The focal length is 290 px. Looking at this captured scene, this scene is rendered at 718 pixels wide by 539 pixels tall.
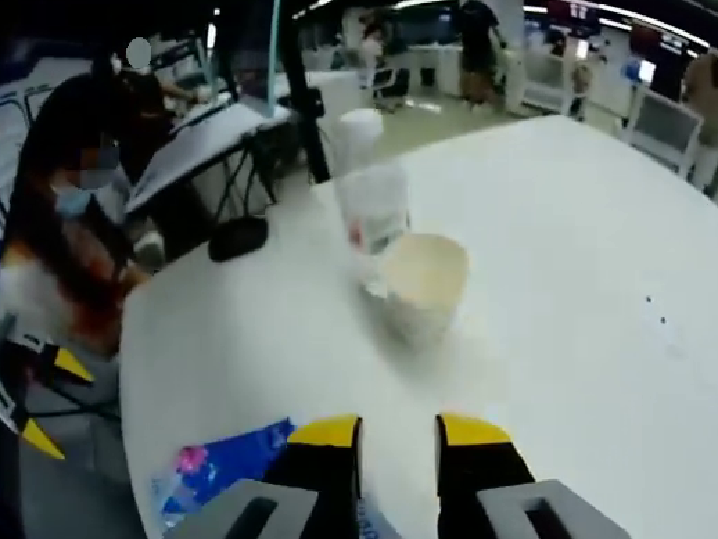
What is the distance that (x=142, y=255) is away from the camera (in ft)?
2.570

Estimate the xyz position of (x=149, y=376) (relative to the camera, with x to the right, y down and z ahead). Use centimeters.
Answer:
(-25.9, 12.3, 27.2)

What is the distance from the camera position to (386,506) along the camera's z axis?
0.158m

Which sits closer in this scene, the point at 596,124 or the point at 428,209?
the point at 428,209

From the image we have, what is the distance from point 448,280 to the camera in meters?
0.195

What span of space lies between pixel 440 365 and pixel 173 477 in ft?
0.872

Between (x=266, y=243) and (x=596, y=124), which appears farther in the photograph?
(x=596, y=124)

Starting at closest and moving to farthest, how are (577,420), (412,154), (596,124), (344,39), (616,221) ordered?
(577,420)
(616,221)
(412,154)
(596,124)
(344,39)

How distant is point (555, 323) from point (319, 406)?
0.228 m

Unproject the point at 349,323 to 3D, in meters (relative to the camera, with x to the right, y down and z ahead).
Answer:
(-0.009, 0.051, 0.278)

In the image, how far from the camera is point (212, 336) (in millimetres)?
298

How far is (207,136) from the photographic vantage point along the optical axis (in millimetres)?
403

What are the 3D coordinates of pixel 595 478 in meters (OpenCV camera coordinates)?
(0.176, 0.159, 0.124)

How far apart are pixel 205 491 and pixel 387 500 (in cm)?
14.0

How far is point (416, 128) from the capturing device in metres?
2.585

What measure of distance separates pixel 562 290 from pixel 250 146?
1.365ft

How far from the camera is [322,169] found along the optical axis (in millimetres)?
582

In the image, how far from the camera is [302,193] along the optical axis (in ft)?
1.549

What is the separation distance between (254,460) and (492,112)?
11.855 ft

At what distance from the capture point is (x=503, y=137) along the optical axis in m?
0.531

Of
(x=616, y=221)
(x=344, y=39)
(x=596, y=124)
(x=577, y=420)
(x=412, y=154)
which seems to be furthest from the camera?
(x=344, y=39)

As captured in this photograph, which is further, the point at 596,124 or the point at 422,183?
the point at 596,124

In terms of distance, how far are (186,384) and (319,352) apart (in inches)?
6.19
